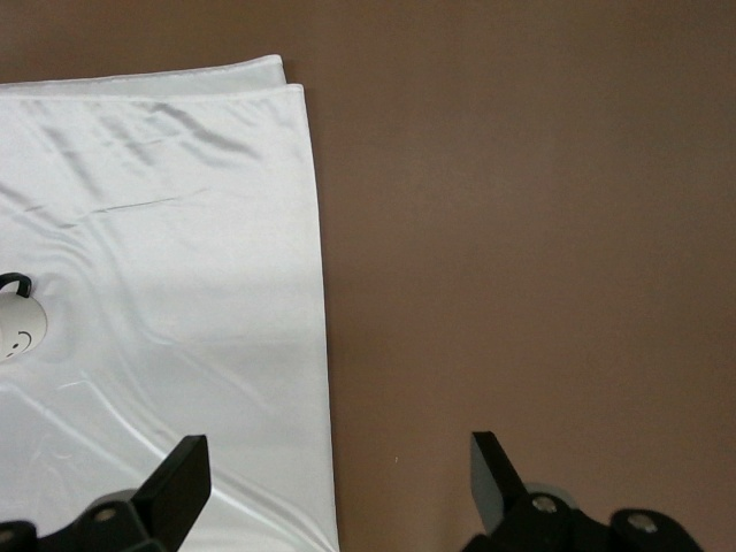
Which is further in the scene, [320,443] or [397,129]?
[320,443]

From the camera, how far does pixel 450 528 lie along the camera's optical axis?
25.98 inches

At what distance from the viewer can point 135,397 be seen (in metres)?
0.638

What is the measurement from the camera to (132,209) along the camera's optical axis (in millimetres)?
604

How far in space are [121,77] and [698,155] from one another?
774 mm

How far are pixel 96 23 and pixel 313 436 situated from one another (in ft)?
2.060

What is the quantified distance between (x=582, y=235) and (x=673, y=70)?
239 millimetres

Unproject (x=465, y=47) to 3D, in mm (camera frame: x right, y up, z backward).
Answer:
(123, 299, -574)

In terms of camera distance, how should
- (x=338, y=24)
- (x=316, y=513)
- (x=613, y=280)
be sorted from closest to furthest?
(x=338, y=24) → (x=613, y=280) → (x=316, y=513)

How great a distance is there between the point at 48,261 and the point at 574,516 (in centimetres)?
71.7

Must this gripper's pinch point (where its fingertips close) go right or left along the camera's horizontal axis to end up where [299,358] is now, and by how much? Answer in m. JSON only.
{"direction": "left", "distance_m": 0.089}

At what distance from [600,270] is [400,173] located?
1.003ft

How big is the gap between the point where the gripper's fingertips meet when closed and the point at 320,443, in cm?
51.6

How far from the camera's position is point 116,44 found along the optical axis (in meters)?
0.577

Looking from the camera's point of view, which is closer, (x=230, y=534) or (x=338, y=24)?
(x=338, y=24)

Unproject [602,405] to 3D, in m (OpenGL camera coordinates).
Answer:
(0.331, -0.183, -0.632)

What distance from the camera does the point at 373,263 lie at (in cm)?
61.1

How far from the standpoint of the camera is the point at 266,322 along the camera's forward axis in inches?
24.50

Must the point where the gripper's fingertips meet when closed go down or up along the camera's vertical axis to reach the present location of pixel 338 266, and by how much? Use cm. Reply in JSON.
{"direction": "up", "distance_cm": 7.6}

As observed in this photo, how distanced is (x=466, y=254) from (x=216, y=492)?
1.652ft

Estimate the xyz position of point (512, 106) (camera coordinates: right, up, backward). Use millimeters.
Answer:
(187, 226, -583)

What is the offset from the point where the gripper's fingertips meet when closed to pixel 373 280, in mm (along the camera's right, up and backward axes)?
(14, 57, -450)

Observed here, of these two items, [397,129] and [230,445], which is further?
[230,445]

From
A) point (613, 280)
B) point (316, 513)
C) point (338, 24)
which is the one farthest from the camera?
point (316, 513)

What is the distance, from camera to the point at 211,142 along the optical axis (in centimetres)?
59.1

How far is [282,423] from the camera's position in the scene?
640mm

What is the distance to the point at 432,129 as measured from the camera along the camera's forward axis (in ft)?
1.929
